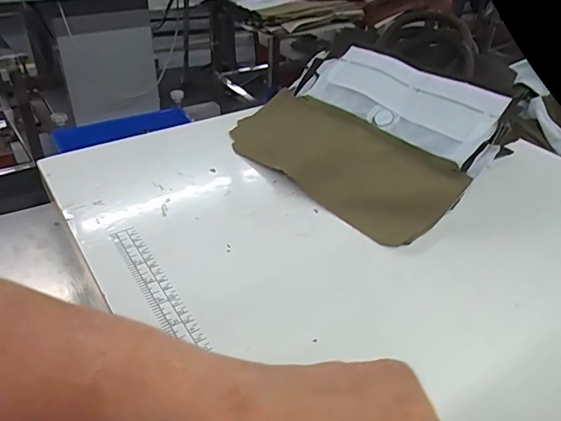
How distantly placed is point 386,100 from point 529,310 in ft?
0.92

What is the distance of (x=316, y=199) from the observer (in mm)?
477

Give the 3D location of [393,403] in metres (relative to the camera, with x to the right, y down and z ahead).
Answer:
(0.038, 0.064, 0.157)

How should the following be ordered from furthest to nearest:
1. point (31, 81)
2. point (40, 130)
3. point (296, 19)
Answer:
point (31, 81), point (40, 130), point (296, 19)

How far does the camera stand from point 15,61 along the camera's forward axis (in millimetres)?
1259

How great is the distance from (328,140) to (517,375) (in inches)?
12.16

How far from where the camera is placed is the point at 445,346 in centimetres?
34.4

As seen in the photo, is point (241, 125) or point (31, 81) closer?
point (241, 125)

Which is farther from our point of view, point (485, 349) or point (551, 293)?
point (551, 293)

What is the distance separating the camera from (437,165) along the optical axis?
0.47 meters

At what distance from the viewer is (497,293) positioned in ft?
1.26

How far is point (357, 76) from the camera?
583mm

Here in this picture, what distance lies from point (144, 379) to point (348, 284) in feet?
0.83

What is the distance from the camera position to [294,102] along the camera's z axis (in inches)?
23.70

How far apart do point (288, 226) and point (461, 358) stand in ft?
0.60

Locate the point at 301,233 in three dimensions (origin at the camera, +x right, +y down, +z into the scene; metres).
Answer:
(0.019, 0.021, 0.434)

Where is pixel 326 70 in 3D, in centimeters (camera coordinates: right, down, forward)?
(6.0, -18.2, 61.0)

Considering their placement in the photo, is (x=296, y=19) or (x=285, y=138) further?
(x=296, y=19)

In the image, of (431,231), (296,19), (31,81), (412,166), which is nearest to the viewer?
(431,231)

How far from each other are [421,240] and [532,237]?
0.12m

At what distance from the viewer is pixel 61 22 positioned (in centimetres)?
169.9

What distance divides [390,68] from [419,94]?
59mm

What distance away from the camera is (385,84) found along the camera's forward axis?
1.830 ft
